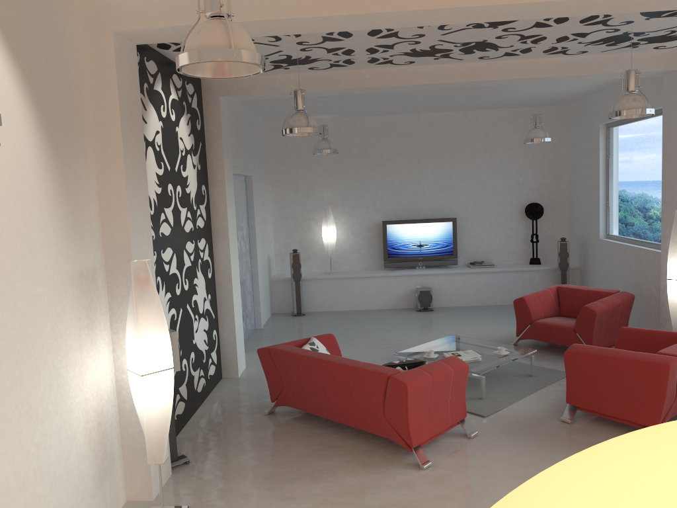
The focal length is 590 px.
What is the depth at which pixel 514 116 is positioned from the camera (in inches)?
421

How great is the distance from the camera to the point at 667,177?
6777 mm

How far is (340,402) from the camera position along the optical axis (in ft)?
16.4

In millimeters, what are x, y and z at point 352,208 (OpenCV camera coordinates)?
(267, -864, 11025)

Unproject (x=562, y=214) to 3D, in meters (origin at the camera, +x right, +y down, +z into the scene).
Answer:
(4.14, -0.73, 10.84)

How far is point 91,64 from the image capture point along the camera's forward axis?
3.93m

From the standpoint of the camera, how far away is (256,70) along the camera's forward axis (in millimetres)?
2592

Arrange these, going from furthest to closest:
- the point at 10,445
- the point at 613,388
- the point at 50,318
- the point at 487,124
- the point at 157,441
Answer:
the point at 487,124, the point at 613,388, the point at 157,441, the point at 50,318, the point at 10,445

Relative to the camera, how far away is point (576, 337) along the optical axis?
276 inches

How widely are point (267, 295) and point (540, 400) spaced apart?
5539 millimetres

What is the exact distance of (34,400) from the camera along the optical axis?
10.4ft

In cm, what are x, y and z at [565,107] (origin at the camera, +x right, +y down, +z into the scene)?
(412, -265, 1063)

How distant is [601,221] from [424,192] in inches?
122

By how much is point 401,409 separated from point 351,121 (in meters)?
7.31

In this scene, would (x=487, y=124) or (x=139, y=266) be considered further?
(x=487, y=124)

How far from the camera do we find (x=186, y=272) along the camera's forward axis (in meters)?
5.85

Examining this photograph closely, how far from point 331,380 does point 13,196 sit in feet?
9.47

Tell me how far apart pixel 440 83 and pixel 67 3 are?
13.3 ft

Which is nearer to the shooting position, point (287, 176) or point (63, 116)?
point (63, 116)

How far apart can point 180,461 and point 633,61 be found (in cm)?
611

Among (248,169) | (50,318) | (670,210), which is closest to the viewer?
(50,318)

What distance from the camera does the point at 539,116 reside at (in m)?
8.21

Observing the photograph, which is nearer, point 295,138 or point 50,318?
point 50,318
